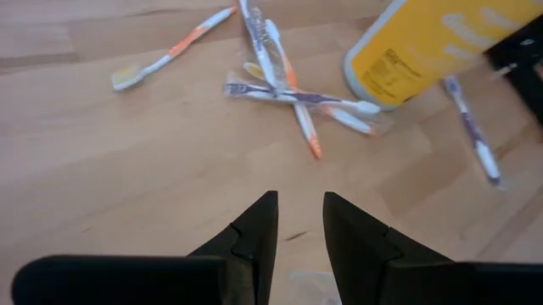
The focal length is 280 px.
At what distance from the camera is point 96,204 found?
0.224 meters

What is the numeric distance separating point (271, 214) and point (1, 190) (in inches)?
9.42

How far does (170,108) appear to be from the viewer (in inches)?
10.79

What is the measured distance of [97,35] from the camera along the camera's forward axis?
27.2 centimetres

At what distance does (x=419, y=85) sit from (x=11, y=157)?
401mm

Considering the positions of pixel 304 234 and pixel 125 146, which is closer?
pixel 125 146

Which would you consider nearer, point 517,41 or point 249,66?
point 249,66

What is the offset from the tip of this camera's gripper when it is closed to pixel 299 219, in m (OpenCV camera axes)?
(0.016, 0.048, 0.173)

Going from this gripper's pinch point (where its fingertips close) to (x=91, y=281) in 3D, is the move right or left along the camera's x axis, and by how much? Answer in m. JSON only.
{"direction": "left", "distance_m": 0.034}

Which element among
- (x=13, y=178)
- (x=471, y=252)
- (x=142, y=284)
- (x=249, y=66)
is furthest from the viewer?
(x=471, y=252)

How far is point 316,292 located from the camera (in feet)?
0.865

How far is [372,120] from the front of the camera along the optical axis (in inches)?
13.70

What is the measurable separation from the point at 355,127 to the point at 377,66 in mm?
76

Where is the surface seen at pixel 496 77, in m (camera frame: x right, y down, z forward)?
(0.430, -0.150, 0.524)

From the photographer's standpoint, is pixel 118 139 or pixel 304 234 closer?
pixel 118 139

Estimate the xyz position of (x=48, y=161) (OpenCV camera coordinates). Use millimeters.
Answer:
(-184, 5, 222)

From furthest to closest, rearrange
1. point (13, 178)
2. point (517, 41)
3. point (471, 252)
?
point (517, 41)
point (471, 252)
point (13, 178)

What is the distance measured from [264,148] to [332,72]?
0.156m

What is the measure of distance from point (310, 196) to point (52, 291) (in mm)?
271

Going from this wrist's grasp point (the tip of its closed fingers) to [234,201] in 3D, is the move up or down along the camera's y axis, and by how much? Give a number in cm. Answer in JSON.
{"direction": "down", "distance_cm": 2.5}

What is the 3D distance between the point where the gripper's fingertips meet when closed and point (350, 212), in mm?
28

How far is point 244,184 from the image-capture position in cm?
27.5

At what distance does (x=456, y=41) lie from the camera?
10.16 inches

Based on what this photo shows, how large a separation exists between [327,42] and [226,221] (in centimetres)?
28.3

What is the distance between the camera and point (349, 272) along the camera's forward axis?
0.078 meters

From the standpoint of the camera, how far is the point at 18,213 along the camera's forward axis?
204mm

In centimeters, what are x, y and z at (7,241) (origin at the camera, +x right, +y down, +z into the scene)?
(-19.3, 6.2, 19.7)
